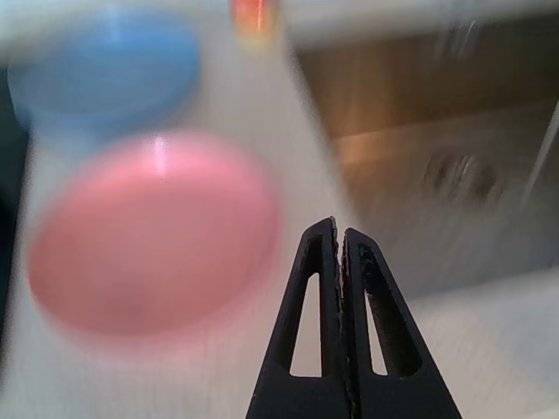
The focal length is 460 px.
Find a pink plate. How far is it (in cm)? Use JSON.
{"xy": [156, 238], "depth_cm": 40.7}
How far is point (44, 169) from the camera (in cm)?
45.8
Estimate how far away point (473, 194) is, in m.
0.681
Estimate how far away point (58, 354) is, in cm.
33.9
